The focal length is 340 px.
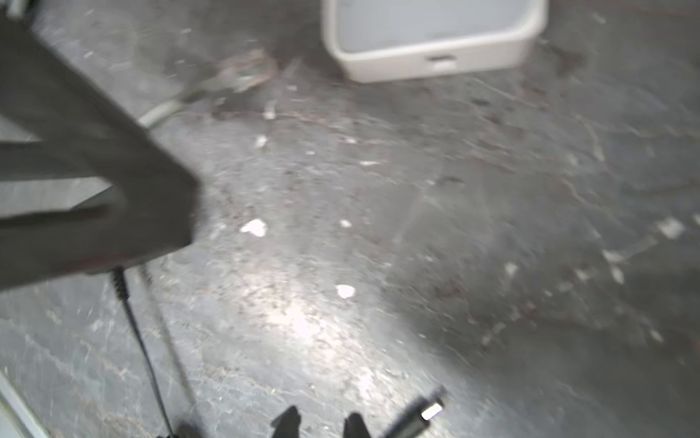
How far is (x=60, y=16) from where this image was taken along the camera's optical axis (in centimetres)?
19.9

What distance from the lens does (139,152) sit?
0.058 m

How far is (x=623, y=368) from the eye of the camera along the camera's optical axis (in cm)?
12.2

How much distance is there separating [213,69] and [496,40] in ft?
0.420

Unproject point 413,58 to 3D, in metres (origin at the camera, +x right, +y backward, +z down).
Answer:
(0.022, -0.125, -0.053)

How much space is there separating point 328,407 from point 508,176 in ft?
0.386

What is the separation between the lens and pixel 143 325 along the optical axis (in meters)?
0.181

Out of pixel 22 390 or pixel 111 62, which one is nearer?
pixel 111 62

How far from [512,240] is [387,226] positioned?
0.153 feet

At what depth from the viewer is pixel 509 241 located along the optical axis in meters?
0.132

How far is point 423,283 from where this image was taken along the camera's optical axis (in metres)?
0.140

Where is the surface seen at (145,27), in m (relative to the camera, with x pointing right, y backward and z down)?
(-0.111, -0.180, -0.097)

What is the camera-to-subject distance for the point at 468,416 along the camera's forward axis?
0.135 metres

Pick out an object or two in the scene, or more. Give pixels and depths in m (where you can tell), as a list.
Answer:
- plug [414, 420]: 0.141 m
- small port [438, 61]: 0.128 m
- counter [542, 297]: 0.129 m
- cord [150, 365]

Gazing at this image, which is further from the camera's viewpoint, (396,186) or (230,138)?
(230,138)

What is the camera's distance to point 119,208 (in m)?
0.058

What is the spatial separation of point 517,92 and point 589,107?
0.023 meters

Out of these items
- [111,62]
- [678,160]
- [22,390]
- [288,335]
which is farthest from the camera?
[22,390]
